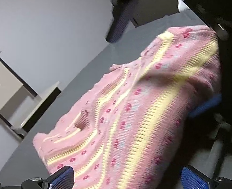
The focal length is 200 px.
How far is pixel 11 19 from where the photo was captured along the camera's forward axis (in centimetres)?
162.7

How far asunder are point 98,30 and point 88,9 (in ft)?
0.96

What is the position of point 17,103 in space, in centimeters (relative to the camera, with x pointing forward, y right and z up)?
(152.4, -81.4, -5.7)

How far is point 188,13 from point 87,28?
173.8 cm

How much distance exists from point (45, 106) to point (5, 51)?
765 mm

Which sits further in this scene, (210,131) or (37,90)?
(37,90)

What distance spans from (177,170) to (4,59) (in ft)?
5.80

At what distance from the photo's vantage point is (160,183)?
16.8 centimetres

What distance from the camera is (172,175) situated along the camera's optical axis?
0.17 meters

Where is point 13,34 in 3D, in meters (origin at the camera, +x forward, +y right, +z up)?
(1.620, -0.940, 0.575)

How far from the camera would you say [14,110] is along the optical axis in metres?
1.50

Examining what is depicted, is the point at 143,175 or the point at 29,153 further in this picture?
the point at 29,153

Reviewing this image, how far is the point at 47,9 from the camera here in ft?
6.16

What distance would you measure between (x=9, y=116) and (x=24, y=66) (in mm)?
473

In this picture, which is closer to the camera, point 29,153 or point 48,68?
point 29,153

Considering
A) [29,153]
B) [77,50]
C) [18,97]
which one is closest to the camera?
[29,153]

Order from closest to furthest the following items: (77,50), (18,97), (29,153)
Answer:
1. (29,153)
2. (18,97)
3. (77,50)

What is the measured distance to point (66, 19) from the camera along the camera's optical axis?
6.586 feet

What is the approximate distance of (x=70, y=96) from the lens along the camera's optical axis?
1.959 ft

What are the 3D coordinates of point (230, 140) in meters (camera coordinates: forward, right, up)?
(0.154, 0.101, -0.039)

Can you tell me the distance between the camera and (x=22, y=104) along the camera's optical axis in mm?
1554

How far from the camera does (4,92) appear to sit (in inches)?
56.62

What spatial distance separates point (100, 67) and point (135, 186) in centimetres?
52.8
